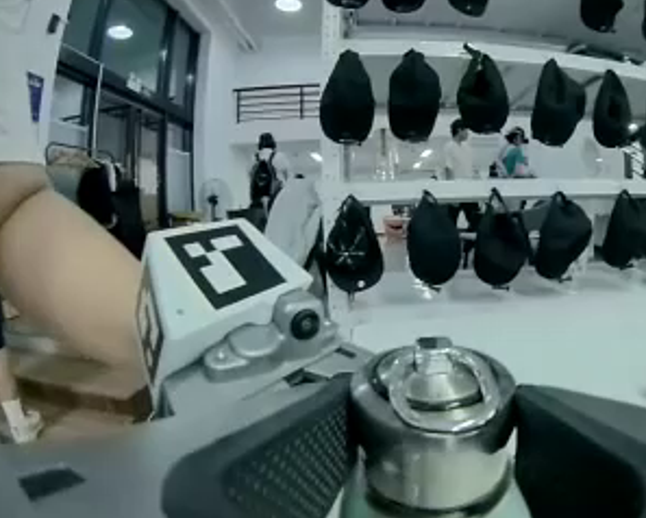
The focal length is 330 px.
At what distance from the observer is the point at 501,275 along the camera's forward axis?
0.81 metres

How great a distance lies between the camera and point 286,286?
0.19 metres

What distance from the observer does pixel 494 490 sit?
3.58 inches

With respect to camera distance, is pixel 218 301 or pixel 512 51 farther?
pixel 512 51

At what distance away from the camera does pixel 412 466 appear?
0.09 meters

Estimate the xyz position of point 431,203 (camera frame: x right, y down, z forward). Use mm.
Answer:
(273, -141, 799)

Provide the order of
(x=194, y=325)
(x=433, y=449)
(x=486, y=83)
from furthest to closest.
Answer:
1. (x=486, y=83)
2. (x=194, y=325)
3. (x=433, y=449)

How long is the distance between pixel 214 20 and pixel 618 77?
6978 mm

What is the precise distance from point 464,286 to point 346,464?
1.06 metres

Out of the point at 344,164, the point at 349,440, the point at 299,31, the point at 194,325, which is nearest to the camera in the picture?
the point at 349,440

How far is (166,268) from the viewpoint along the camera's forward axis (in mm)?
163

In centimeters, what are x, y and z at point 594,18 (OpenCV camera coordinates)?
(82.7, -79.7, 64.6)

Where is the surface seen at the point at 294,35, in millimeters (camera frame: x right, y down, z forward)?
(-874, -4669, 6326)

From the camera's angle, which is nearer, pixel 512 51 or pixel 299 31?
pixel 512 51

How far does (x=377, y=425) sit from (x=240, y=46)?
815.2 centimetres

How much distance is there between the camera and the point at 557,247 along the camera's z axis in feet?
2.43

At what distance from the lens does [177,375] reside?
0.16 m

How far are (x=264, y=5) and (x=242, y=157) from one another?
3184 millimetres

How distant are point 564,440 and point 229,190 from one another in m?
6.67

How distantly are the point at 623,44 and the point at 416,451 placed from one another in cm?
204.5

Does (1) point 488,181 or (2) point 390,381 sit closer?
(2) point 390,381

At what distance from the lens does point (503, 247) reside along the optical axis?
778 millimetres

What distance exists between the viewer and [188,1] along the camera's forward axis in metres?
4.60
